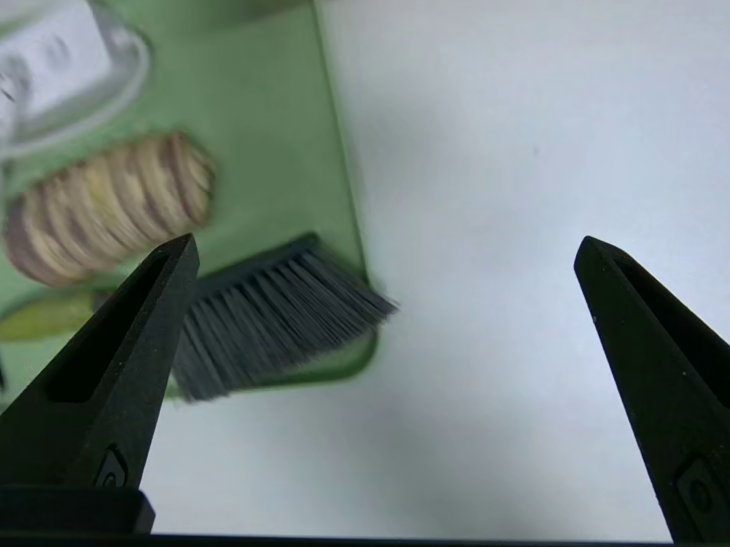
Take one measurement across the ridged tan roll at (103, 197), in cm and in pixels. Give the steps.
Actual size ~ 6.2 cm
Opposite edges: (87, 160), (129, 256)
Size in pixels = sqrt((129 - 87)**2 + (256 - 160)**2) = 105 px
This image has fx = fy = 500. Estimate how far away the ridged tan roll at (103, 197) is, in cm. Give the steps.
Distance from the camera = focal length * actual size / size in pixels = 500 * 6.2 / 105 = 29.5 cm
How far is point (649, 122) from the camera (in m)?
0.261
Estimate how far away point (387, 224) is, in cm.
30.1
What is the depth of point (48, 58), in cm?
29.4
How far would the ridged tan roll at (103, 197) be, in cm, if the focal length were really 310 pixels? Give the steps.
Distance from the camera = focal length * actual size / size in pixels = 310 * 6.2 / 105 = 18.3 cm
